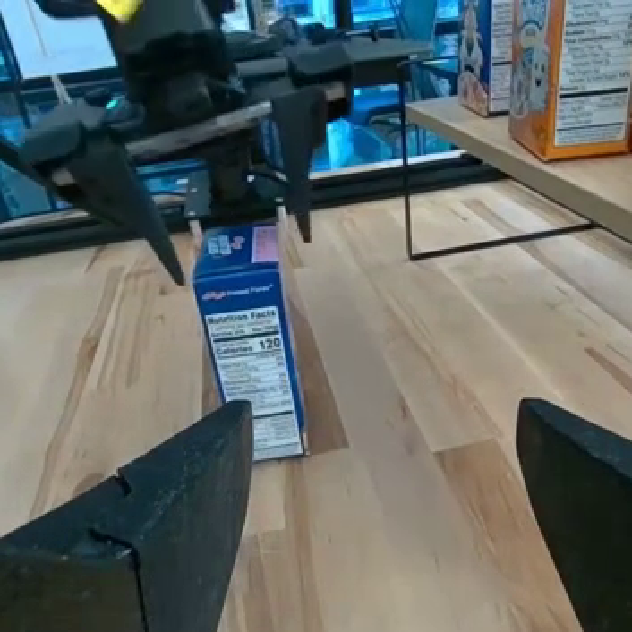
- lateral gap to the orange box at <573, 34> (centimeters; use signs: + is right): 9.7
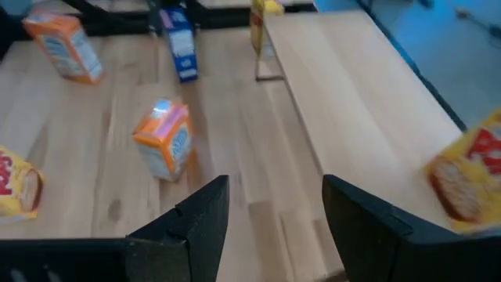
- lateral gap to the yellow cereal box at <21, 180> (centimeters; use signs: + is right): -33.4
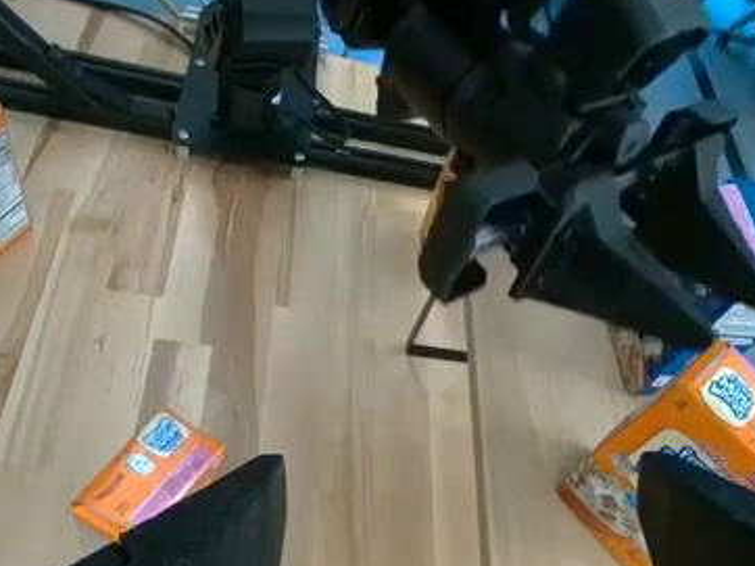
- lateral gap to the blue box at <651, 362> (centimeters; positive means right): 13.6
